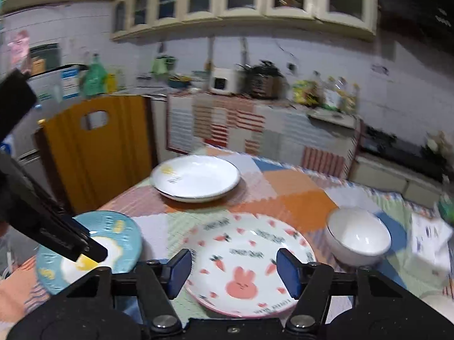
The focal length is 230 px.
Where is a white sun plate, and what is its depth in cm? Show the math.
Location: (196, 178)
Opposite edges: (149, 179), (240, 179)
Size in the image = 240 - 149 = 91 px
Real size ≈ 20.8 cm
Depth = focal length × real size / size in the image = 230 × 20.8 / 91 = 52.6 cm
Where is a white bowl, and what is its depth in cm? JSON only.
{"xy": [358, 235], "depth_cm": 37.9}
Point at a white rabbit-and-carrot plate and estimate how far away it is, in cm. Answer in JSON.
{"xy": [250, 263], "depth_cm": 35.3}
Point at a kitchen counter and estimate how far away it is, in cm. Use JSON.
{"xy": [268, 119], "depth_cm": 134.4}
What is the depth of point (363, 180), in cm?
122.2
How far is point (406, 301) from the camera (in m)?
0.06
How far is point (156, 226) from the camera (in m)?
0.43
